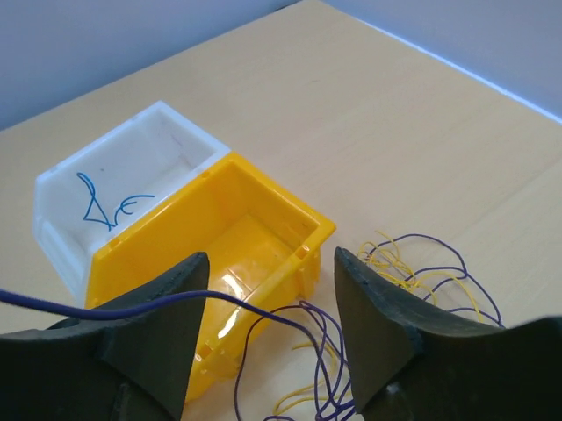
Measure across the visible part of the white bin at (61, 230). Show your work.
True size ≈ 17.7 cm
Opposite edges: (47, 255), (181, 115)
Size in the image = √((181 − 47)² + (255 − 115)²) = 194 px
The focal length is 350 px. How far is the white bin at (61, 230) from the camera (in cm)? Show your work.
Distance from the camera = focal length × true size ÷ size in the image = 350 × 17.7 ÷ 194 = 31.9 cm
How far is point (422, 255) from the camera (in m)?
0.314
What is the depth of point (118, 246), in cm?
25.8
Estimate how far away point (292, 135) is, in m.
0.425
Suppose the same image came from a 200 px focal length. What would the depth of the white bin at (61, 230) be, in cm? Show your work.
Distance from the camera = focal length × true size ÷ size in the image = 200 × 17.7 ÷ 194 = 18.2 cm
